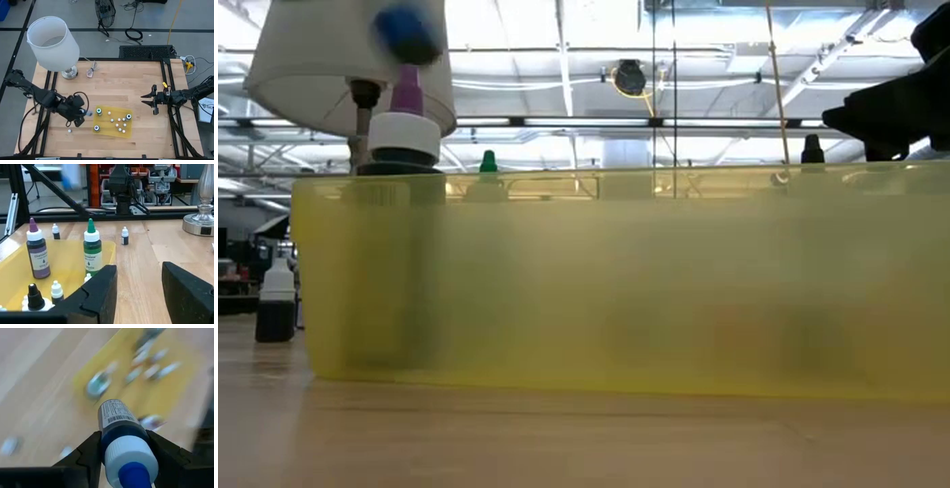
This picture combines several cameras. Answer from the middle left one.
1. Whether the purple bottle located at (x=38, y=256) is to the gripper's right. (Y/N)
N.
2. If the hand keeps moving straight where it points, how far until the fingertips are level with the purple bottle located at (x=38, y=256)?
24.8 cm.
